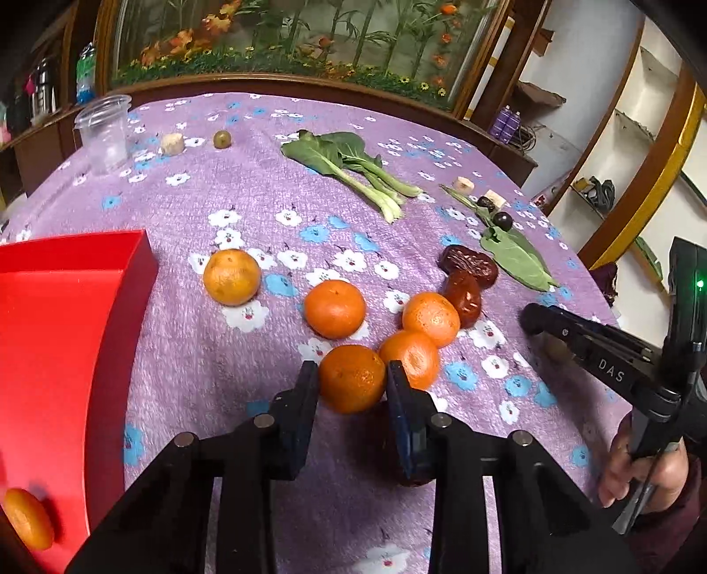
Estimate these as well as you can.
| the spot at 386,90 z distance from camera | 40 inches |
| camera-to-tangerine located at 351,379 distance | 4 inches |
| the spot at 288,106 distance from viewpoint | 17 inches |
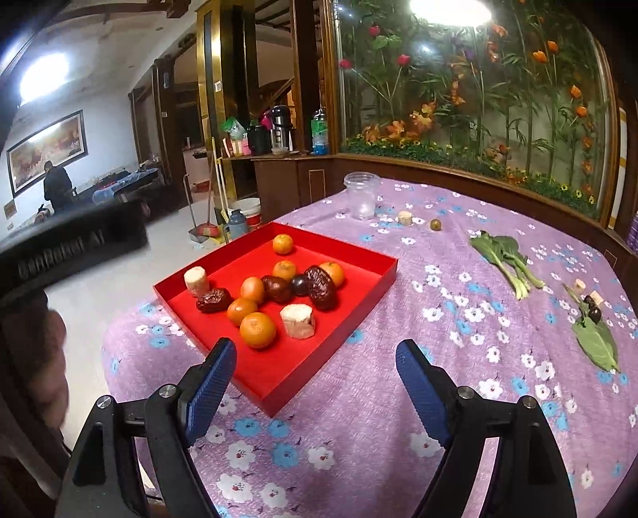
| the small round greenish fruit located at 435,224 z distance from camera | 17 inches |
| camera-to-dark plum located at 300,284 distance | 12 inches |
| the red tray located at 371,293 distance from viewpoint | 10 inches |
